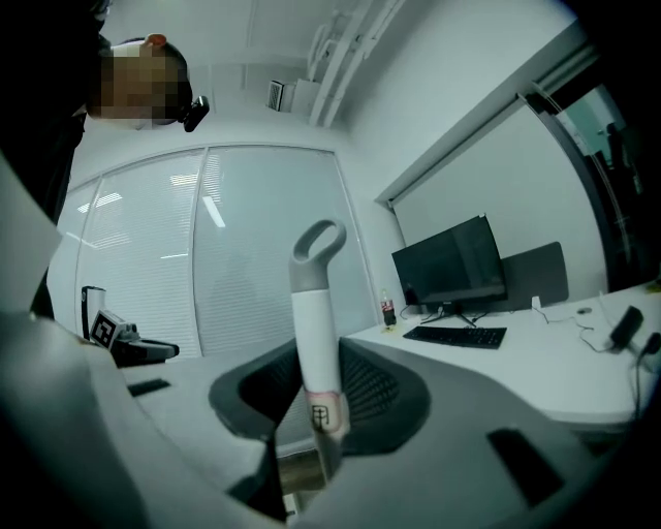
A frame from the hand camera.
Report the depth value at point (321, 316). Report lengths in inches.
3.3 in
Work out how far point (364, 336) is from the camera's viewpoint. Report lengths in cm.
85.8 cm
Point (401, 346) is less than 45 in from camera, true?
yes
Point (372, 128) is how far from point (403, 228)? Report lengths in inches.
37.8 in
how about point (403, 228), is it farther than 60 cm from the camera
yes
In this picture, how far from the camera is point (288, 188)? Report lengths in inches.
42.2 in
